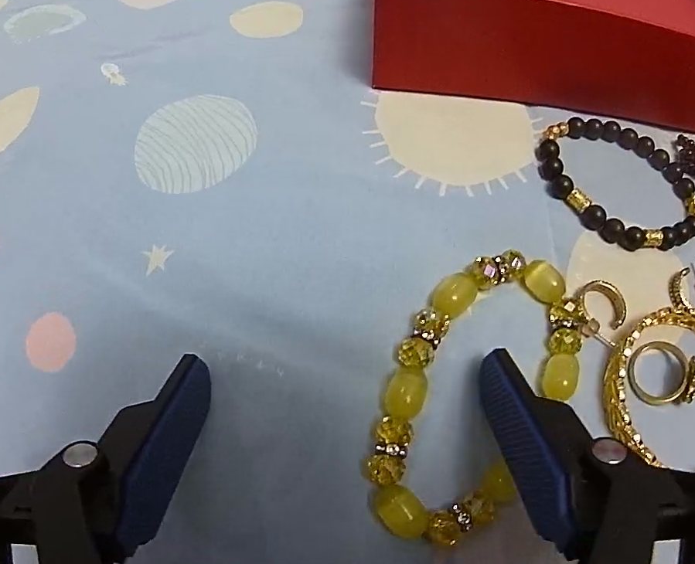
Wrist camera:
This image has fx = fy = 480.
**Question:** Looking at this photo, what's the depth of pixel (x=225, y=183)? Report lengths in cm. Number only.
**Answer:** 15.1

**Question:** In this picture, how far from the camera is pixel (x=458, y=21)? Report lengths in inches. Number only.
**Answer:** 5.5

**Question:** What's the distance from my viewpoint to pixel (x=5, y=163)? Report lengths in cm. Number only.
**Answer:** 15.6

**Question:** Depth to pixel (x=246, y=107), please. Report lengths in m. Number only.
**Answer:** 0.168

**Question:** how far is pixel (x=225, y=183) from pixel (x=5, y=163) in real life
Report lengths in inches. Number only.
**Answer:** 4.1

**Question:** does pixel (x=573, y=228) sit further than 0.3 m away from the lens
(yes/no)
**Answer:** no

